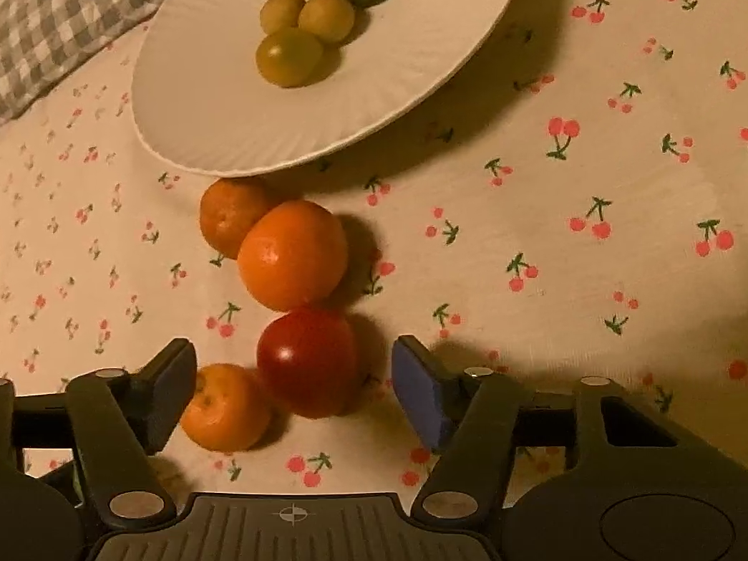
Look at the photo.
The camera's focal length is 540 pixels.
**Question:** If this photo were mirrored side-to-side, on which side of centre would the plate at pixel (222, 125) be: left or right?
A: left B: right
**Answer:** B

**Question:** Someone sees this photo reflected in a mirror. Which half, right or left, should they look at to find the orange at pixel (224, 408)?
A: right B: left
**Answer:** A

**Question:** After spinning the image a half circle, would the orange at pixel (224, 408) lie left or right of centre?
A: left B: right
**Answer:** B

